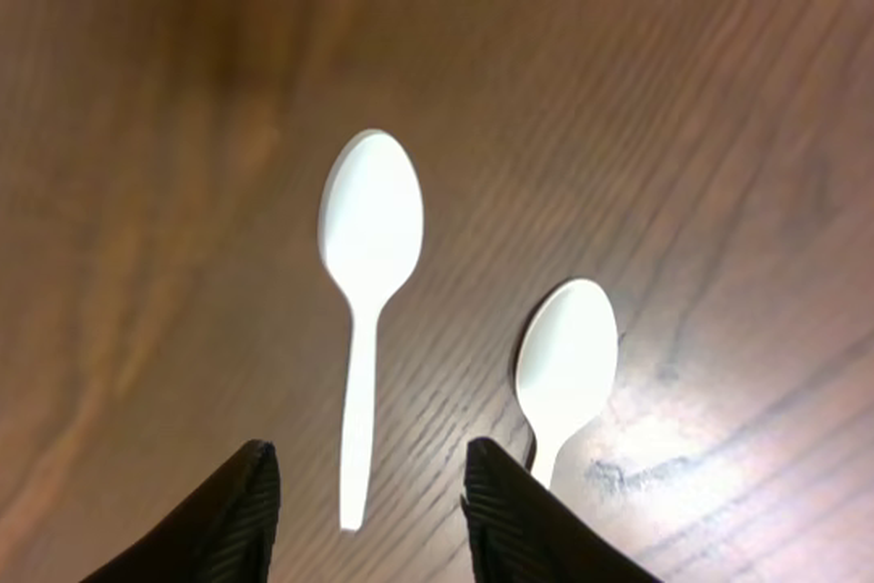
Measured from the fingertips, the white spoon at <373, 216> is 117 mm away.
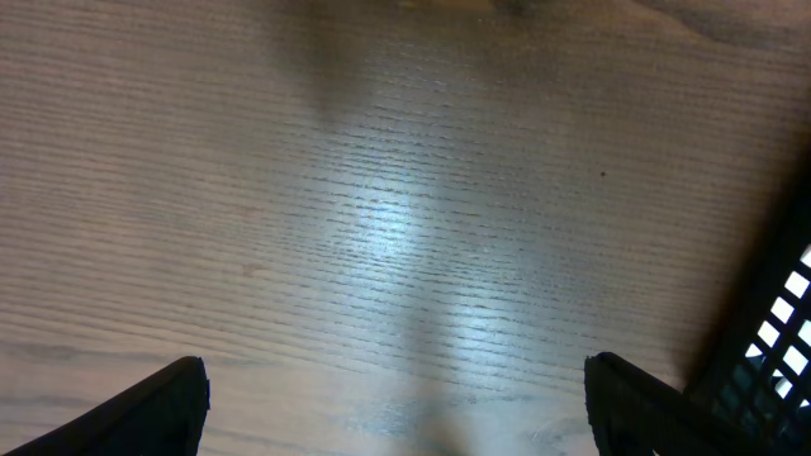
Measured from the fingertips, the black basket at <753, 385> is 183 mm away.
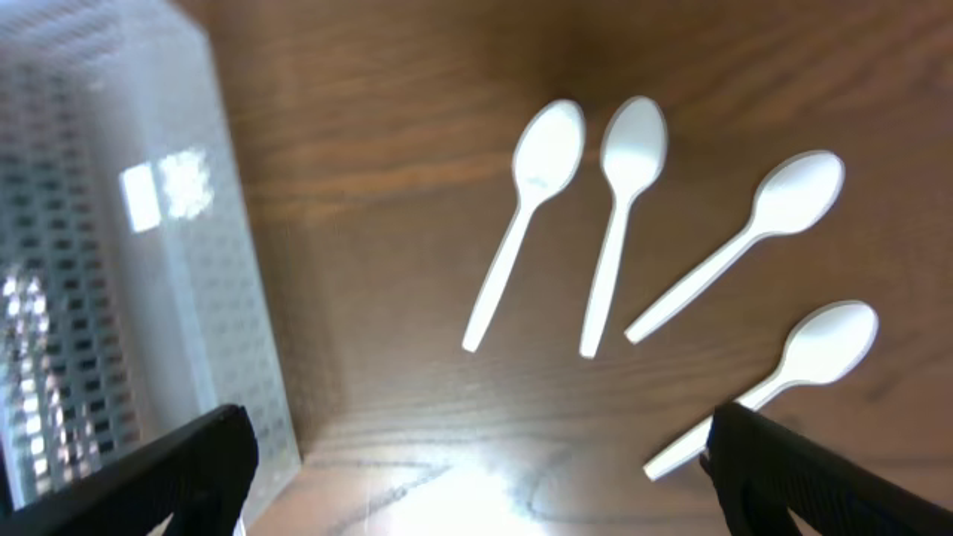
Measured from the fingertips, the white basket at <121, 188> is 362 mm away.
